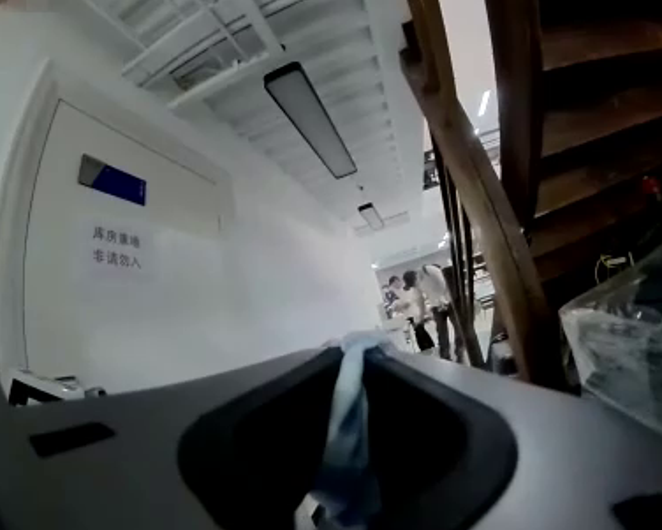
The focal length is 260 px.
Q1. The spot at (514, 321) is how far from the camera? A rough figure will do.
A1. Its depth is about 0.85 meters.

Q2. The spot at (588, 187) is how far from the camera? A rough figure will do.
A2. Its depth is about 0.74 meters.

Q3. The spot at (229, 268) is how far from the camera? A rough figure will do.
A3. Its depth is about 1.36 meters.

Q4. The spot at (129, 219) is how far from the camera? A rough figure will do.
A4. Its depth is about 0.85 meters.

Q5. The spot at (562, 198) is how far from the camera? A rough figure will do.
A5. Its depth is about 0.78 meters.

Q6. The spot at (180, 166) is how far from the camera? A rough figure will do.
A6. Its depth is about 1.15 meters.

